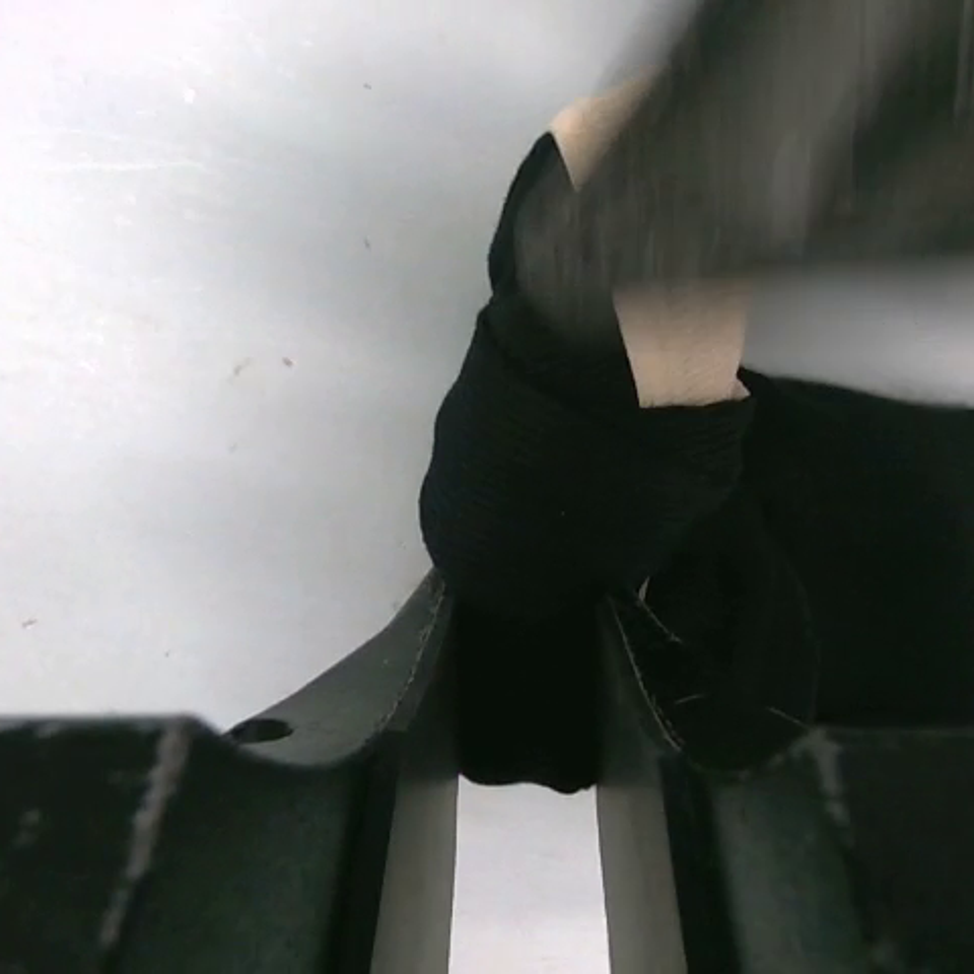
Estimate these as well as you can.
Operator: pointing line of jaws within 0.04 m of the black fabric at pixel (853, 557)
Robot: no
